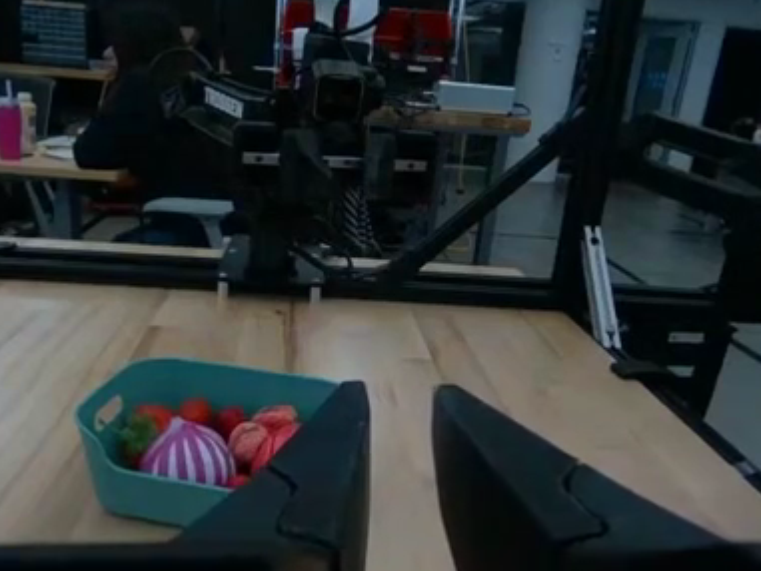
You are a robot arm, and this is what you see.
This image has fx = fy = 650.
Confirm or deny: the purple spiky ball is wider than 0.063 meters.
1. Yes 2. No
2
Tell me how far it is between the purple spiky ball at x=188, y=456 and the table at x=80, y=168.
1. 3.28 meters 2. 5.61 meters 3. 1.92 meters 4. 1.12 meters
3
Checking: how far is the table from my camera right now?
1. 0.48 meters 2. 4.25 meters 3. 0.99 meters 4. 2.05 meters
4
